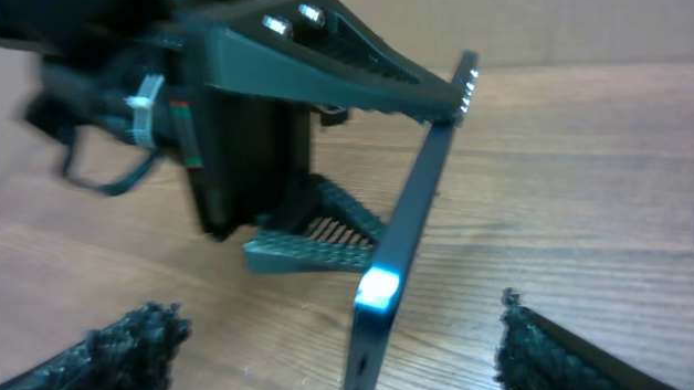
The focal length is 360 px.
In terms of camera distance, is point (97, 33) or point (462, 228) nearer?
point (97, 33)

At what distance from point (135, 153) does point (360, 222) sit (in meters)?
0.56

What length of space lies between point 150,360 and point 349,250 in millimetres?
99

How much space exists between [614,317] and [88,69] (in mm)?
373

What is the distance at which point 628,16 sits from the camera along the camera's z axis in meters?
0.40

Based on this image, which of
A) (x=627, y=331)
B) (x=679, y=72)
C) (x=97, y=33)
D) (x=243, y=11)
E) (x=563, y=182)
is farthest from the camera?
(x=679, y=72)

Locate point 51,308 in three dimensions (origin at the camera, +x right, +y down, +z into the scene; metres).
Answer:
(-0.359, 0.138, 0.427)

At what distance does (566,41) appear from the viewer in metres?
0.44

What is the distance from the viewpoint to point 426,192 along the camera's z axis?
8.7cm

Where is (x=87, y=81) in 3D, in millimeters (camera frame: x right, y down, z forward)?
(-121, -53, 164)

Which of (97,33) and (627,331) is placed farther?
(627,331)

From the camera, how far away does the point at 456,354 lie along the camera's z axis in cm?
28.3

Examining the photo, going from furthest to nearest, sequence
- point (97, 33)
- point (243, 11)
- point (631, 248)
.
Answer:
point (631, 248)
point (97, 33)
point (243, 11)

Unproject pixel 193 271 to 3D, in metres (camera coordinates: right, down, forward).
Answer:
(-0.174, 0.087, 0.405)

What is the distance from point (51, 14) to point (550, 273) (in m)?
0.36

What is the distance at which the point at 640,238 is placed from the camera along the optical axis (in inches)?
11.88

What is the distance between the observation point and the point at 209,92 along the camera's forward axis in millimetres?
121

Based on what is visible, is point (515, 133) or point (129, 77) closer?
point (129, 77)

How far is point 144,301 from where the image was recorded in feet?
1.30

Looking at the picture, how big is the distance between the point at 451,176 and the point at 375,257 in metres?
0.34

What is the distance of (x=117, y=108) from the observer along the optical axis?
0.523 ft

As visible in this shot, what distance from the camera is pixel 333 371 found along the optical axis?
11.78 inches

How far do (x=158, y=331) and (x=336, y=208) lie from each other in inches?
4.66
